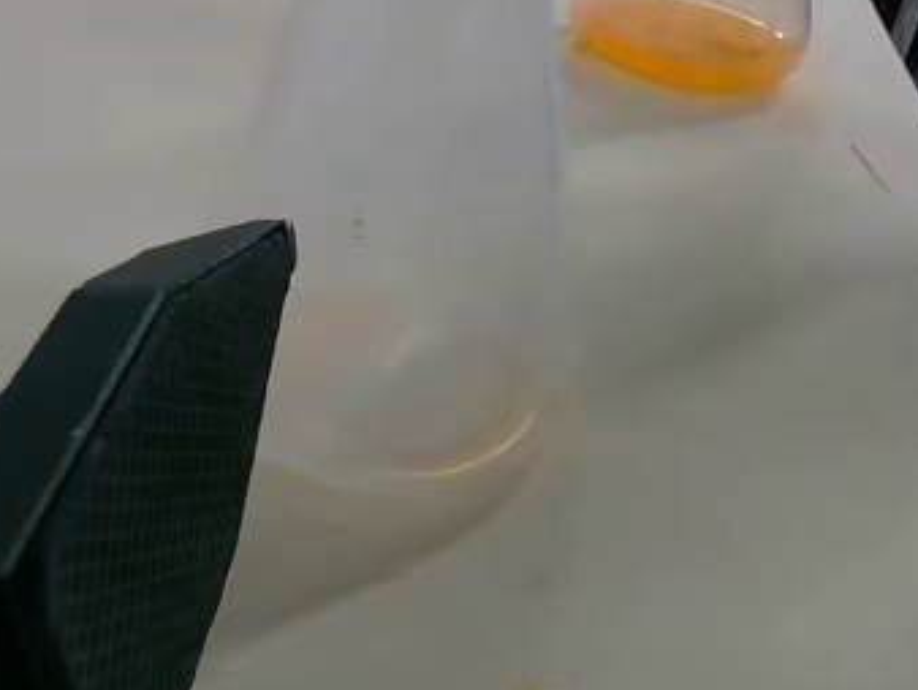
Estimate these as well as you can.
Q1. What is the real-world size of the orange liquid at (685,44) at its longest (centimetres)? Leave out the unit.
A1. 9.2

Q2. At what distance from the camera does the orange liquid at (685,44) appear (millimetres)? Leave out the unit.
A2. 434

